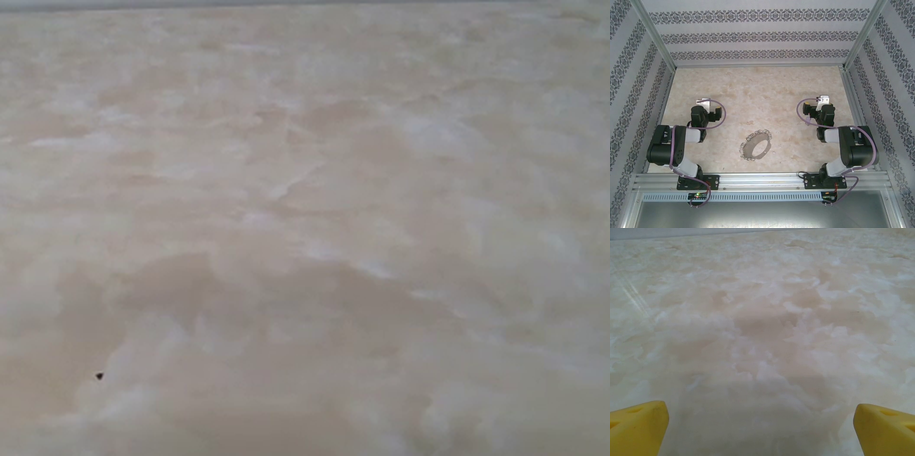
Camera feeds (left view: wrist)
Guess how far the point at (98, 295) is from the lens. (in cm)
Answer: 23.2 centimetres
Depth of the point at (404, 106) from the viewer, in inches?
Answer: 13.0 inches
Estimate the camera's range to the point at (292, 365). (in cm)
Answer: 21.4 centimetres
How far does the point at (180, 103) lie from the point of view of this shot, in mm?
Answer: 326 millimetres
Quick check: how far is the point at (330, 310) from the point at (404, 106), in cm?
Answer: 13.5 centimetres
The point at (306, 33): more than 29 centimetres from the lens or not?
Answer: Yes
